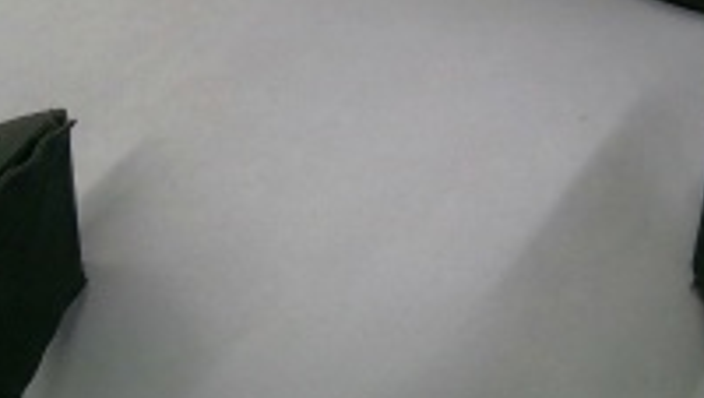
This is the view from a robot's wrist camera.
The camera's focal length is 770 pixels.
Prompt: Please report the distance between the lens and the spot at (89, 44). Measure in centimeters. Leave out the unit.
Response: 11.4

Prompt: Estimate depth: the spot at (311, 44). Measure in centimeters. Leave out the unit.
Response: 11.5

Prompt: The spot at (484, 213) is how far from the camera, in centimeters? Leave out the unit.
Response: 10.8

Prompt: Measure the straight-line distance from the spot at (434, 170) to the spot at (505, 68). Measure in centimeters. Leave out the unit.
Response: 2.0

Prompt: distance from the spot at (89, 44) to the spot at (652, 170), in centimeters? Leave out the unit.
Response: 8.5

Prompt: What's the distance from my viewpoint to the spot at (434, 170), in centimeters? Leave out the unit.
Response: 10.9

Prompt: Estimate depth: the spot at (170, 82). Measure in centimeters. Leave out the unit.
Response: 11.2

